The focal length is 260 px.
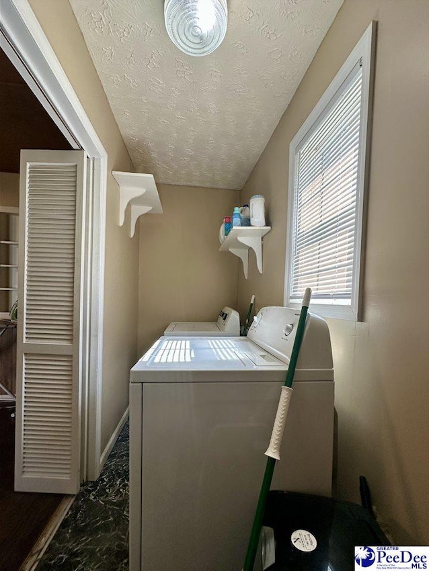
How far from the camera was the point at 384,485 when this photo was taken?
0.79m

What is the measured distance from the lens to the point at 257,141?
2.03 m

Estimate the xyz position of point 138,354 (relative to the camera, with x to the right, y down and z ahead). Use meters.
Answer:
(-0.85, 0.77, 2.87)

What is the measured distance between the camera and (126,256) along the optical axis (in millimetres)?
2292

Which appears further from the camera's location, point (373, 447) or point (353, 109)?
point (353, 109)

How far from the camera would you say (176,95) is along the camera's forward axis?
155 centimetres

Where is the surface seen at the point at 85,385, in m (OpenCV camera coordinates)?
(-0.78, 0.60, 1.55)

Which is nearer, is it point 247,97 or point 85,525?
point 85,525

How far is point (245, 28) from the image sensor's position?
1.14 m

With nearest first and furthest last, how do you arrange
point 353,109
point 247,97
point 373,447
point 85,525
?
point 373,447, point 353,109, point 85,525, point 247,97

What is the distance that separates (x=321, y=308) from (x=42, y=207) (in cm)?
165

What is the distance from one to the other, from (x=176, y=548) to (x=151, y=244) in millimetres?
2507

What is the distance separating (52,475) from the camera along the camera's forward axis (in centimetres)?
151

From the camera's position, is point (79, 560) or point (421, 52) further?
point (79, 560)

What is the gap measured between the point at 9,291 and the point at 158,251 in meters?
1.68

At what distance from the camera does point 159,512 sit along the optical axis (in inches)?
34.2

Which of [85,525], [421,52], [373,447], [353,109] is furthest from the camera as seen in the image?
[85,525]

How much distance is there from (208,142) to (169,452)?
208 cm

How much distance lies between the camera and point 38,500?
1.46m

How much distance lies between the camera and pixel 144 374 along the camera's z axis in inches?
34.1

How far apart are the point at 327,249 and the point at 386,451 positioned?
2.55 ft

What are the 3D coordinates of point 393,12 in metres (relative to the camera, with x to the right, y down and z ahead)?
(0.55, -0.84, 0.79)

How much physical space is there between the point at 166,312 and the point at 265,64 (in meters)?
2.30
